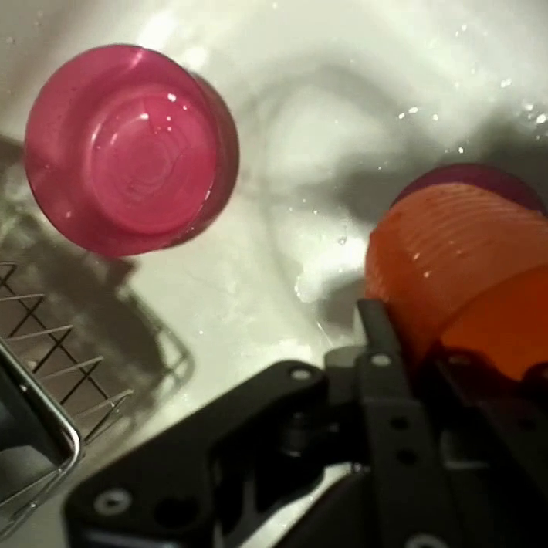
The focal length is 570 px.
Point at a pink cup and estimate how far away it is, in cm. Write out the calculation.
Pixel: (132, 153)
Endpoints: (71, 240), (184, 69)
Span in the image = √((184 − 71)² + (240 − 69)²) = 205 px
Actual span ≈ 12.2 cm
Depth = focal length × actual span ÷ span in the image = 570 × 12.2 ÷ 205 = 33.9 cm
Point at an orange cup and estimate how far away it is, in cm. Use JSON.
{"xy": [498, 288], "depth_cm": 13.5}
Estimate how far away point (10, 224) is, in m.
0.386
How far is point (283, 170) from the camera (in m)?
0.357
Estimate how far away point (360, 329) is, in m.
0.153
